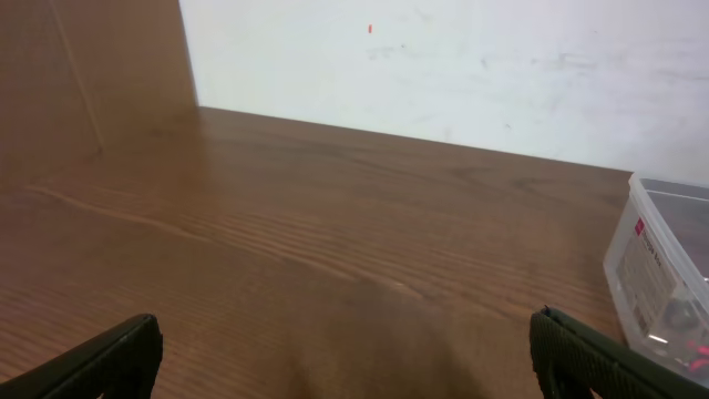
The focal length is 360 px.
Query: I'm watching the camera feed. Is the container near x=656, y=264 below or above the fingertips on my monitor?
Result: above
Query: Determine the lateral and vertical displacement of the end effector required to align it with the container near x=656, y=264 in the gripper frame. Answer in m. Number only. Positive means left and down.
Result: [-0.218, 0.083]
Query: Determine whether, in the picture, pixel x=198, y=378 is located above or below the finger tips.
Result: below
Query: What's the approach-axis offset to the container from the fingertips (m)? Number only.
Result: 0.141
